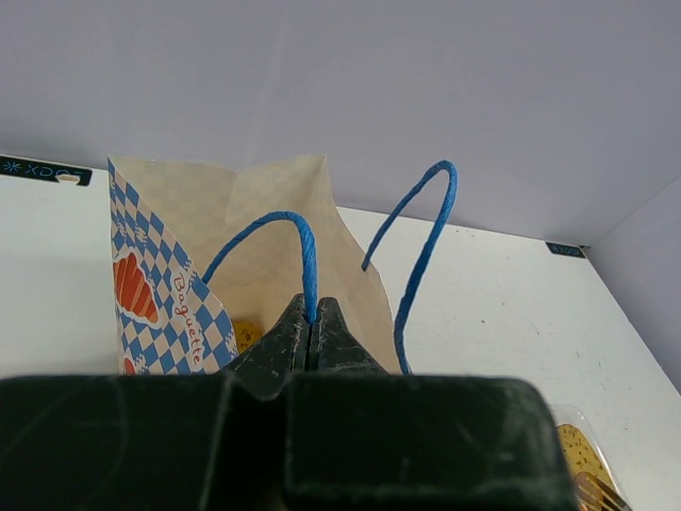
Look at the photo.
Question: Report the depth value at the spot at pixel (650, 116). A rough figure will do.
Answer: 68 centimeters

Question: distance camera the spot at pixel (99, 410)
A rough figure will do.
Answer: 3 centimeters

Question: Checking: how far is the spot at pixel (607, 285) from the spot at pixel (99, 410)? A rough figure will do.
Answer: 109 centimeters

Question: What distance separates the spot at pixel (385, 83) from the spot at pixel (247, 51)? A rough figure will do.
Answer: 19 centimeters

